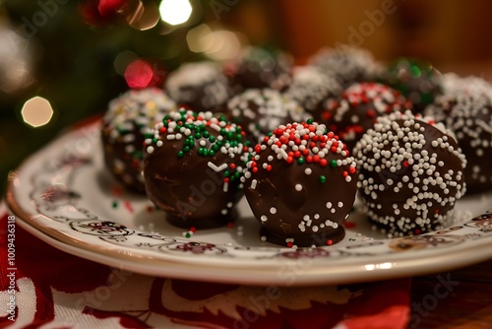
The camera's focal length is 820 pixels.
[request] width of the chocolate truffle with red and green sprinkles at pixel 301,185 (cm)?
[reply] 3.0cm.
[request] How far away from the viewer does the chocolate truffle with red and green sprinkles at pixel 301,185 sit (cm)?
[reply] 22.4cm.
